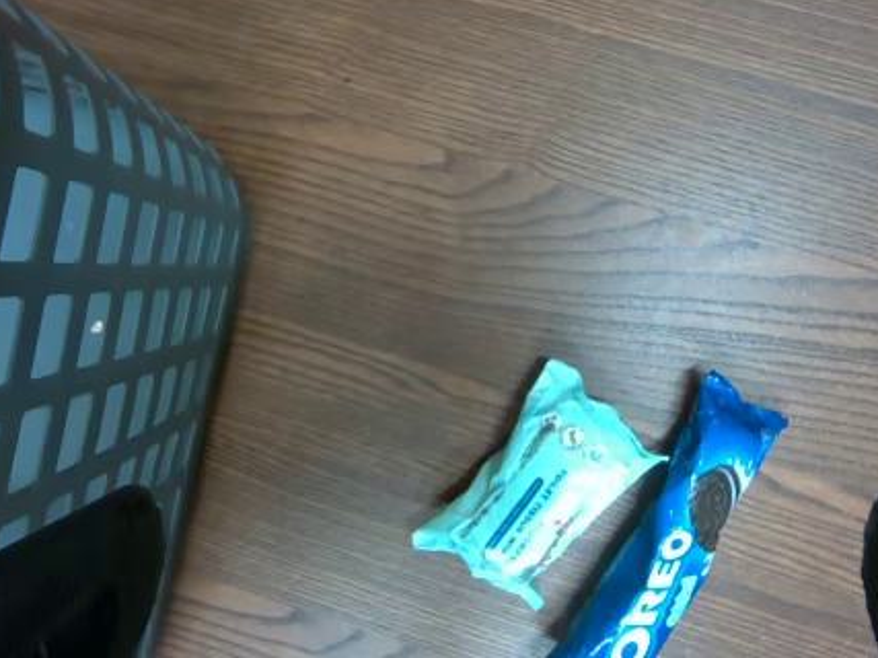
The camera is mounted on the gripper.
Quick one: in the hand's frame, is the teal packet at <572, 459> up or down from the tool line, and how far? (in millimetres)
down 166 mm
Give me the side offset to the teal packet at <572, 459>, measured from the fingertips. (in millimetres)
right 36 mm
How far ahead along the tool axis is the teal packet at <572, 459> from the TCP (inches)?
8.3 in
